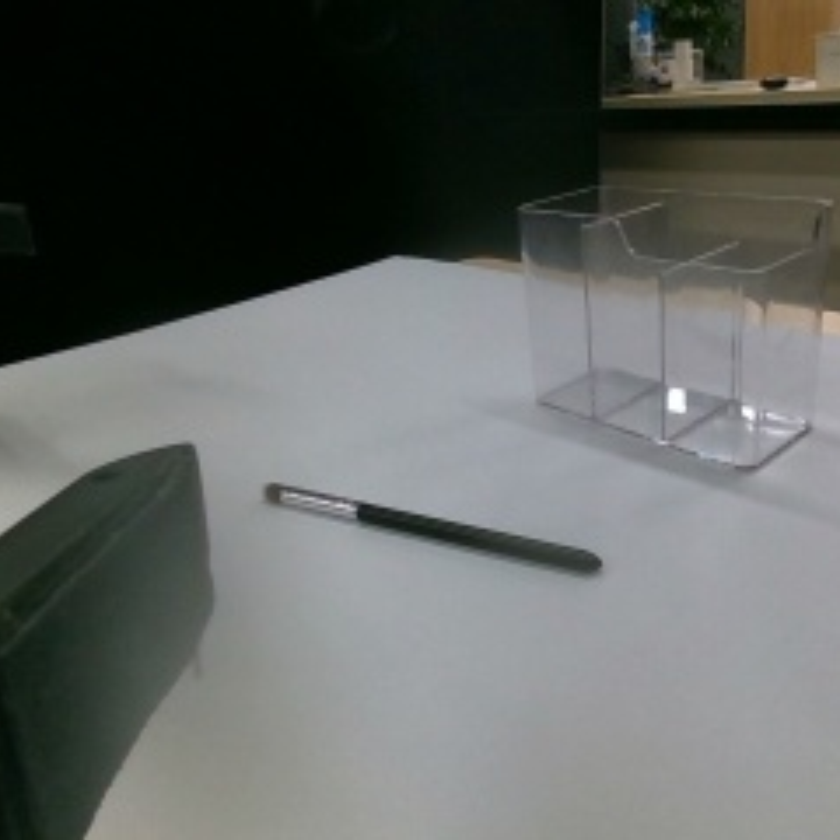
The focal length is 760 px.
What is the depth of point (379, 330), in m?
0.533
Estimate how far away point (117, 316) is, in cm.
90.0
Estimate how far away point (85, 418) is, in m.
0.437
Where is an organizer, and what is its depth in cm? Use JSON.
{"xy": [673, 274], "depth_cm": 29.8}
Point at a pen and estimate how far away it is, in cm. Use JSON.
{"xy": [530, 551], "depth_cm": 27.0}
